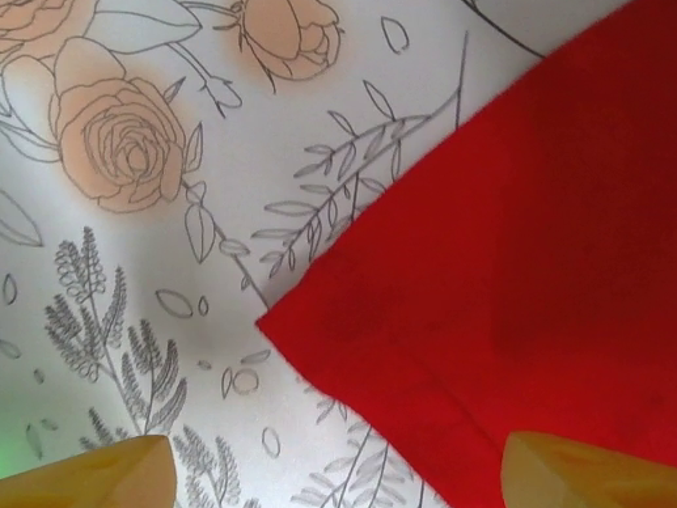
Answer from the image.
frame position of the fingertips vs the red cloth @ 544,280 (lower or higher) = lower
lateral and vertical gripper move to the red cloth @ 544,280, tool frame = right: 43 millimeters, up: 23 millimeters
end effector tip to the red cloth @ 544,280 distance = 55 millimeters
